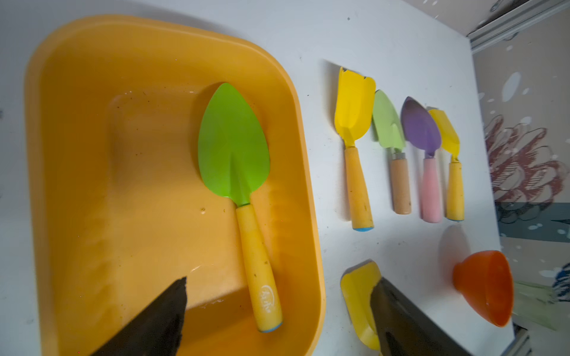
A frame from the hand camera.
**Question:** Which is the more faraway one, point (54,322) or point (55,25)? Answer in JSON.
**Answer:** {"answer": "point (55,25)"}

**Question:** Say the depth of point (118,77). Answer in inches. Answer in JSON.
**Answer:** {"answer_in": 5.8}

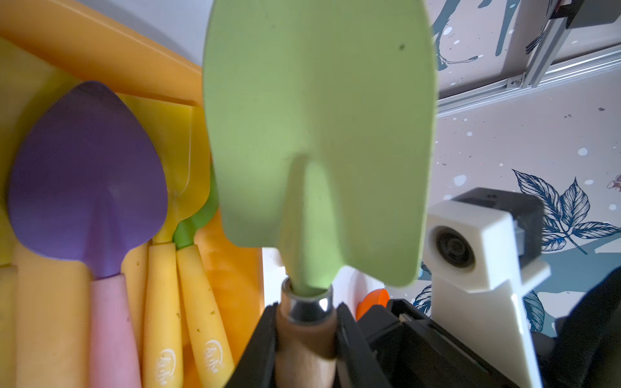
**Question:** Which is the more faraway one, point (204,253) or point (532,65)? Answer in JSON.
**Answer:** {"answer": "point (532,65)"}

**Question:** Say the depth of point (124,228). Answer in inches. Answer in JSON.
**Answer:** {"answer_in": 5.7}

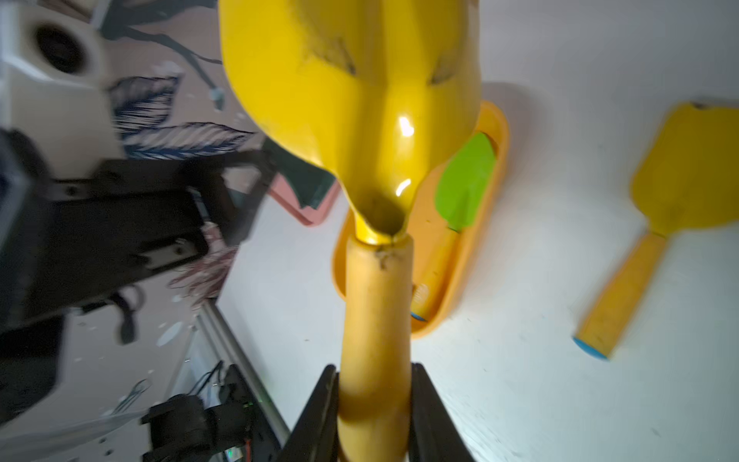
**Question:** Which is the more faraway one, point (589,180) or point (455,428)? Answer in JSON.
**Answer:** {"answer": "point (589,180)"}

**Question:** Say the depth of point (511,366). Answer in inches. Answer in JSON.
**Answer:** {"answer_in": 9.9}

